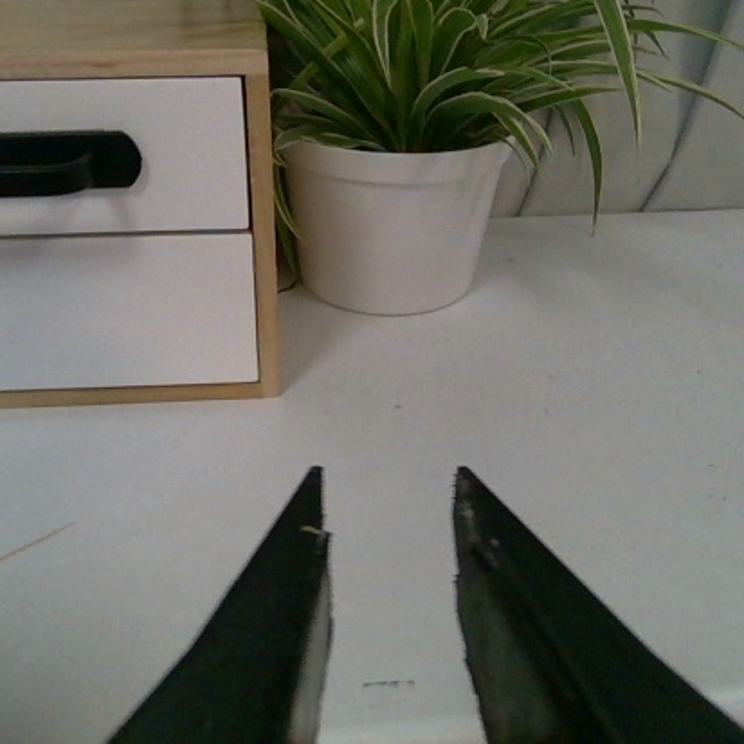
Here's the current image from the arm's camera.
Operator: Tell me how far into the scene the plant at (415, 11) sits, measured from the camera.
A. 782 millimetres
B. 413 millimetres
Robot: B.
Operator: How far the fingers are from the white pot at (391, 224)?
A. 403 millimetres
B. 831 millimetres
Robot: A.
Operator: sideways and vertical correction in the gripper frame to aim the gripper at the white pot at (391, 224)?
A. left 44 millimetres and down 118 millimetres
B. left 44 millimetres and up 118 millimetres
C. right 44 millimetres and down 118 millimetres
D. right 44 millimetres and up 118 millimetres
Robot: C.
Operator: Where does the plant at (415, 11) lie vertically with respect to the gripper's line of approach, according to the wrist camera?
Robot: Up 18 millimetres.
